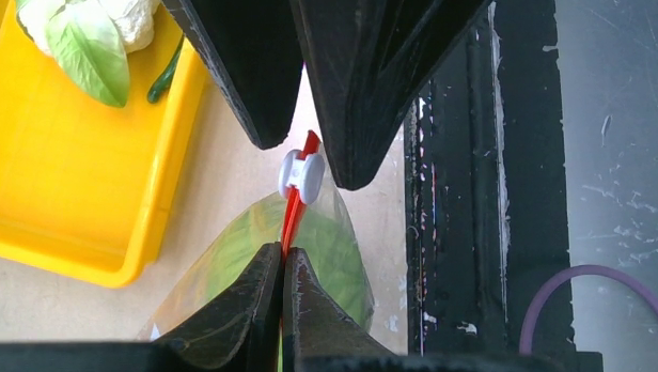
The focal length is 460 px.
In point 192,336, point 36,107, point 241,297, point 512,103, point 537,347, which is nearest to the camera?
point 192,336

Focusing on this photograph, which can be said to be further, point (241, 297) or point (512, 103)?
point (512, 103)

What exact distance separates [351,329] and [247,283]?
0.033 metres

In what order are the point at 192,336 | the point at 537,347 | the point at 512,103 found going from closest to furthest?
the point at 192,336 < the point at 537,347 < the point at 512,103

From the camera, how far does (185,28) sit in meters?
0.099

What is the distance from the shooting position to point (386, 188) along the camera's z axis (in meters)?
0.382

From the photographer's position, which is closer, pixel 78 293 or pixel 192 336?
pixel 192 336

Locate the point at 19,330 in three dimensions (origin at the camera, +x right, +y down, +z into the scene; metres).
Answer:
(-0.272, 0.127, 0.391)

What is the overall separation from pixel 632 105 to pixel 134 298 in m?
0.434

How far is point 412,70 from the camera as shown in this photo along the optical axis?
10.2 centimetres

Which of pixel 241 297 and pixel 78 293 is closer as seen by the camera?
pixel 241 297

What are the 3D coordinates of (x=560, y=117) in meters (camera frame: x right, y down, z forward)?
(0.182, -0.054, 0.369)

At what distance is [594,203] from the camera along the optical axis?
0.359m

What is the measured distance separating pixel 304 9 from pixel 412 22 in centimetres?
2.3

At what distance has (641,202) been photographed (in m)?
0.356

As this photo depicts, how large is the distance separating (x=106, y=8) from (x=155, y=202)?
0.499 feet

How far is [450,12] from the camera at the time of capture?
9.6cm

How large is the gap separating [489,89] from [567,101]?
6.0cm

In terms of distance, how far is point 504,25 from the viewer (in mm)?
383

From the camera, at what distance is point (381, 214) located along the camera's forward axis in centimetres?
38.0

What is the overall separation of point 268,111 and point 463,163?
278 mm

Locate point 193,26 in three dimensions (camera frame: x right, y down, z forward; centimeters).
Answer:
(-2.9, -3.4, 9.7)

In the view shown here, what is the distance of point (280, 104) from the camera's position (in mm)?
128
